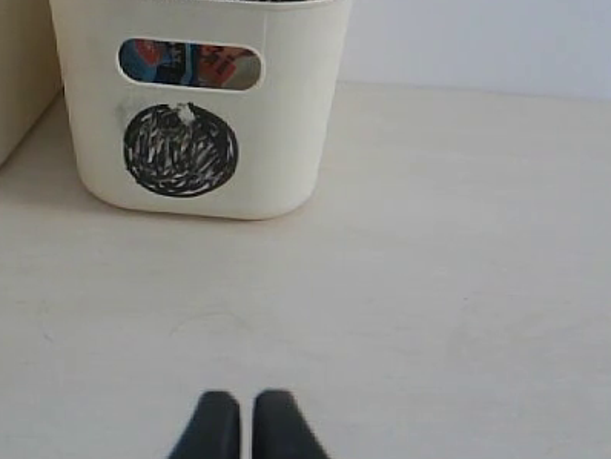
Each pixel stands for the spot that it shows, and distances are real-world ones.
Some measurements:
The straight-line distance between the spot at pixel x=473, y=231 and the spot at pixel x=274, y=229 is 12.8 cm.
The straight-line distance between the spot at pixel x=338, y=315 and the spot at pixel x=263, y=281 is 4.8 cm.
The straight-line distance between the spot at pixel x=386, y=398 and the spot at pixel x=178, y=46 is 24.1 cm.
The depth of the spot at pixel x=143, y=75 is 43.7 cm.
Measured from the camera, the spot at pixel x=274, y=229 is 47.3 cm away.
Between the spot at pixel x=386, y=398 and the spot at pixel x=473, y=231, the nearer to the camera turns out to be the spot at pixel x=386, y=398.
The distance between the lens and the spot at pixel x=178, y=46 is 45.6 cm.
